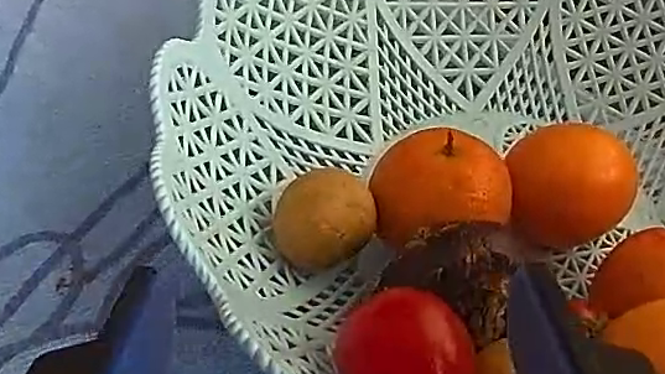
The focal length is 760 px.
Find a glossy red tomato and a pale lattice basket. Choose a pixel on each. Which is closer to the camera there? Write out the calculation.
Glossy red tomato: at (404, 352), depth ≈ 14.6 cm
Pale lattice basket: at (472, 10), depth ≈ 27.0 cm
Comparison: 14.6 < 27.0
Closer: glossy red tomato
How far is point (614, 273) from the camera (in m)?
0.185
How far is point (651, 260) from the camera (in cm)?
18.1
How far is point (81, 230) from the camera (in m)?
0.206
